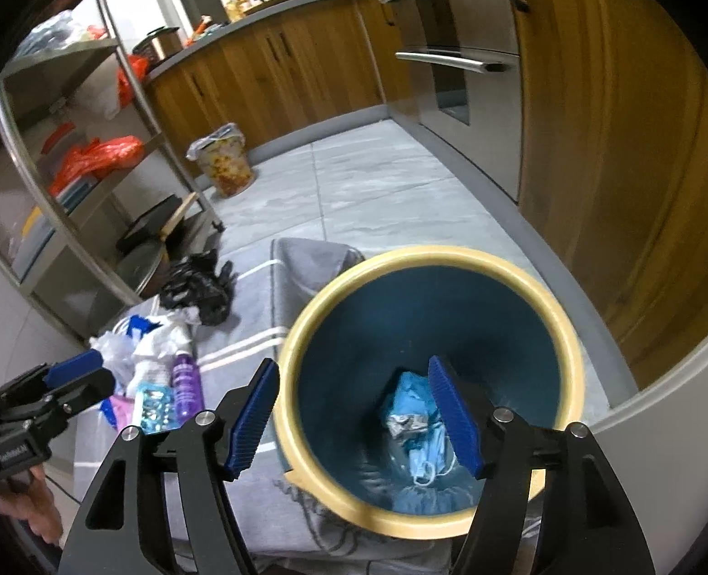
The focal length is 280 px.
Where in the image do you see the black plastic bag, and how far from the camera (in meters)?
[198,286], 0.301 meters

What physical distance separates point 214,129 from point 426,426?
1.512 m

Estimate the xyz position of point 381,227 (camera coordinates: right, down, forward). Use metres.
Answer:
(0.073, -0.158, 0.729)

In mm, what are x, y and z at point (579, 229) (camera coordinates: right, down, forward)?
(347, -91, 323)

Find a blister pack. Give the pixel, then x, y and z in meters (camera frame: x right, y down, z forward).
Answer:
(155, 407), at (-0.220, 0.132, 0.231)

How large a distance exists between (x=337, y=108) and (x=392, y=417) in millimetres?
1384

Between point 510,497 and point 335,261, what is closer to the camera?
point 510,497

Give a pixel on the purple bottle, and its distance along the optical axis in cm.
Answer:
[188, 391], 25.2 cm

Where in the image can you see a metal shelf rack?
(34, 176)

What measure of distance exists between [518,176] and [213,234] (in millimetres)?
1028

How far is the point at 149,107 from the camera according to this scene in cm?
56.7

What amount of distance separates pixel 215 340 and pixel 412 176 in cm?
78.0

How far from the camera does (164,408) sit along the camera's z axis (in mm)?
238

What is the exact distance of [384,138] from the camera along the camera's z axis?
112.3cm

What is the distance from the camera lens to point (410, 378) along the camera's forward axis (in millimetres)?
365

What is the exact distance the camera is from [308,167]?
1.120m

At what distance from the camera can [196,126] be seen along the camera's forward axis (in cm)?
109.3

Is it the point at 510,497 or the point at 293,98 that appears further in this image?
the point at 293,98

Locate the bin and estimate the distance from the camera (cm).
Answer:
(310, 318), 25.9 cm

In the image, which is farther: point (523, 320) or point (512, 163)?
point (512, 163)

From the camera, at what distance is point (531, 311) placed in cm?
21.6

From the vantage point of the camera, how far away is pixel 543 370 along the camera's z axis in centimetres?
20.3
